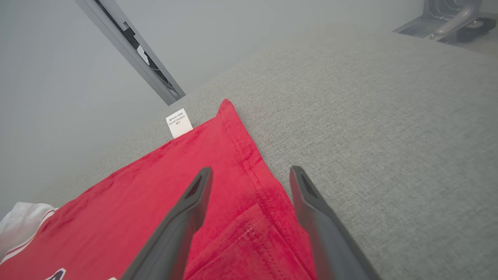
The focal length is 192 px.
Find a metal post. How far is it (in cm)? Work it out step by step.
Position in the image: (132, 50)
Opposite edges: (122, 54), (142, 37)
Apparent span = sqrt((142 - 122)^2 + (54 - 37)^2) = 26 px
Physical span ≈ 7.4 cm
Distance from the camera = focal length * physical span / apparent span = 192 * 7.4 / 26 = 54.6 cm
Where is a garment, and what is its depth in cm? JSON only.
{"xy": [163, 187], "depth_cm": 18.3}
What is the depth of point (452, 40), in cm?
61.5
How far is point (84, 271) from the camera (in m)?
0.157
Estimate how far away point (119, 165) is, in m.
0.258
